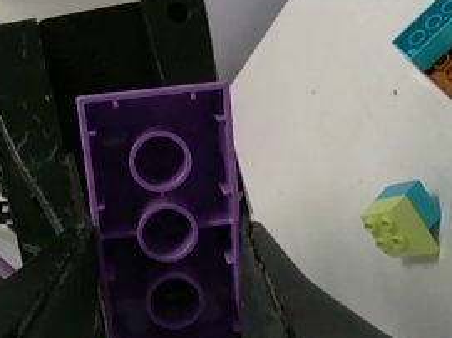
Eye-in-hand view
- In image terms, which way, left or right, should the gripper shift to go from the yellow lego at (x=390, y=220) over to the purple plastic brick at (x=159, y=158)?
- left
- Discarding the one that sits lower in the picture, which of the yellow lego at (x=390, y=220) or the purple plastic brick at (x=159, y=158) is kept?
- the purple plastic brick
- If the yellow lego at (x=390, y=220) were mistakenly moved to exactly where the purple plastic brick at (x=159, y=158) is, would it shift to the left or right?
- left
